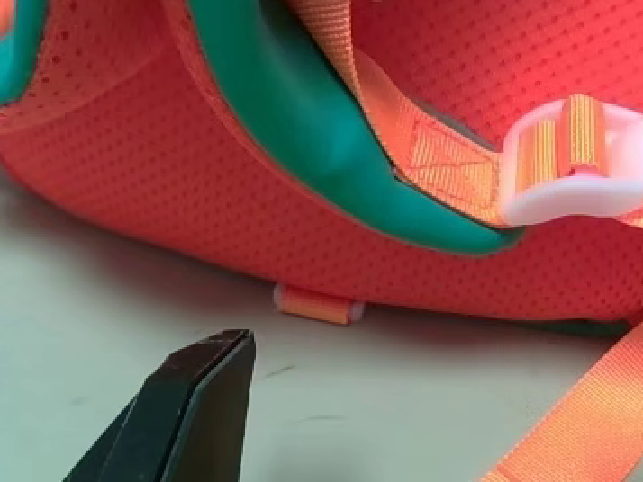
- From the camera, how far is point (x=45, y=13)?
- 12 centimetres
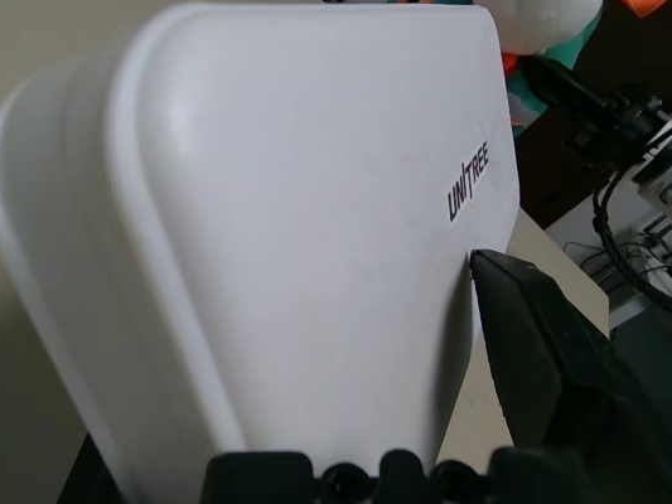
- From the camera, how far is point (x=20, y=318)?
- 16 centimetres
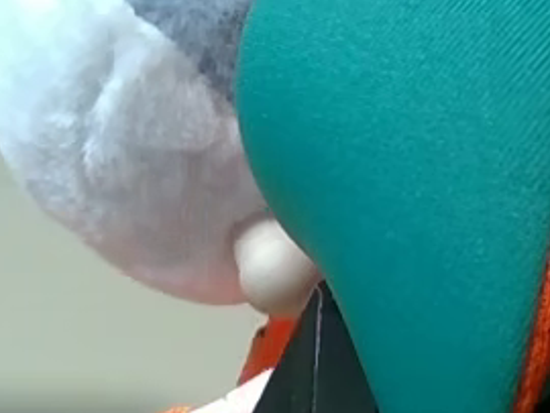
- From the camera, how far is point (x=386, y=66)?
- 7 centimetres
